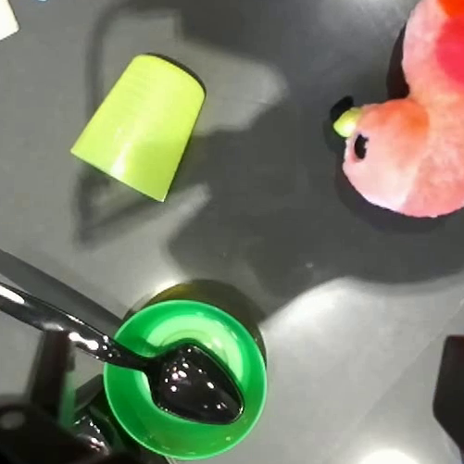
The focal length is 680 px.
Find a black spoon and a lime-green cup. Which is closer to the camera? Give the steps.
Black spoon: pixel (193, 387), depth ~ 52.1 cm
Lime-green cup: pixel (131, 144), depth ~ 45.5 cm
Comparison: 45.5 < 52.1
Closer to the camera: lime-green cup
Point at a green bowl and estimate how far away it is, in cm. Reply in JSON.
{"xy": [172, 322], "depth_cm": 53.1}
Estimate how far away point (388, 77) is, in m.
0.483
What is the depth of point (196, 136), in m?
0.515
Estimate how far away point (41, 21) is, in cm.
52.8
